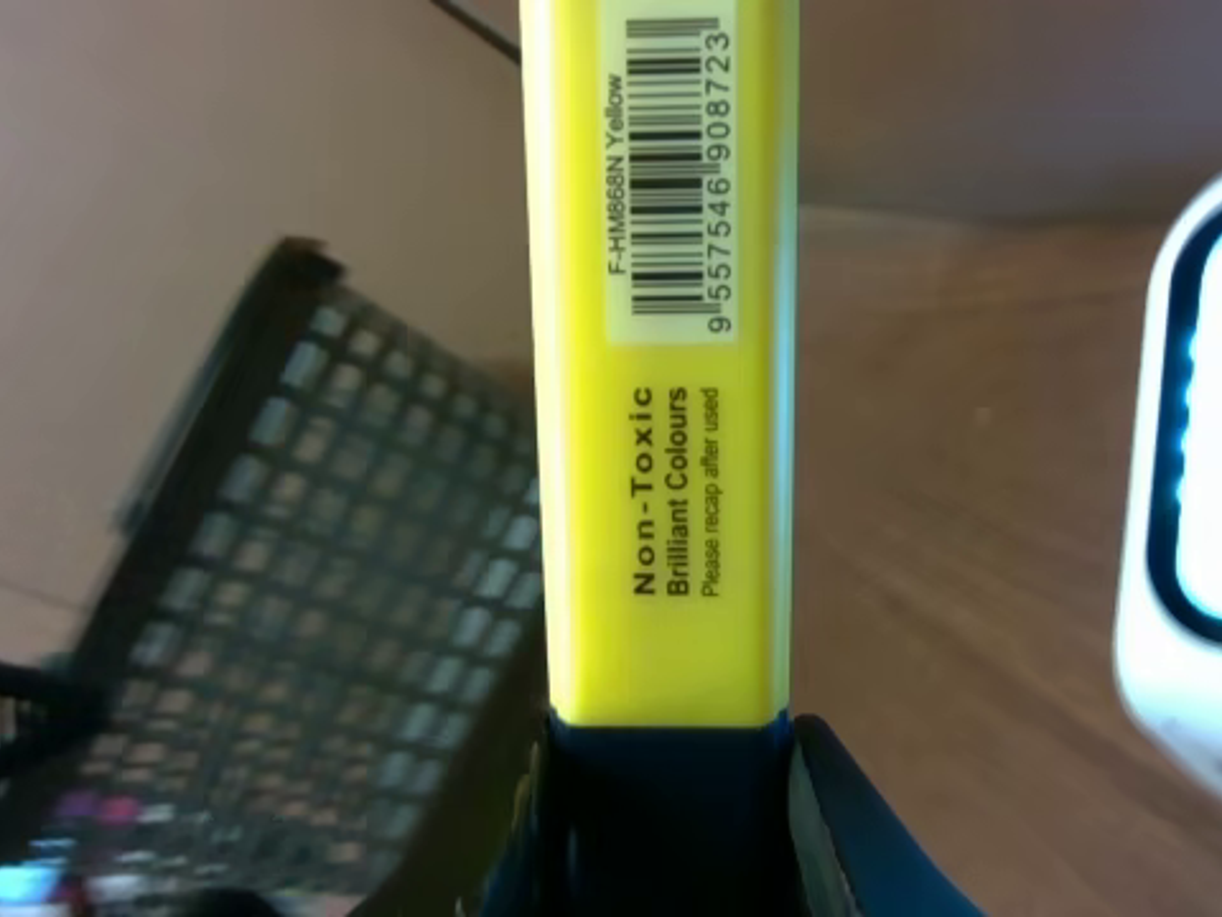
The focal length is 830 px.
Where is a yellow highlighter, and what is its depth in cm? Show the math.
Pixel: (660, 90)
Endpoints: (540, 457), (790, 457)
Apparent span = 790 − 540 = 250 px
Physical span ≈ 2.4 cm
Depth = focal length × physical span ÷ apparent span = 830 × 2.4 ÷ 250 = 8.0 cm
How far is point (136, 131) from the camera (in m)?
0.709
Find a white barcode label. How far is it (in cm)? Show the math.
Pixel: (673, 154)
Endpoints: (605, 172), (738, 171)
Apparent span = √((738 − 605)² + (172 − 171)²) = 133 px
Physical span ≈ 1.2 cm
Depth = focal length × physical span ÷ apparent span = 830 × 1.2 ÷ 133 = 7.5 cm
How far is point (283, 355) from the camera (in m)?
0.464
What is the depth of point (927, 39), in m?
0.294
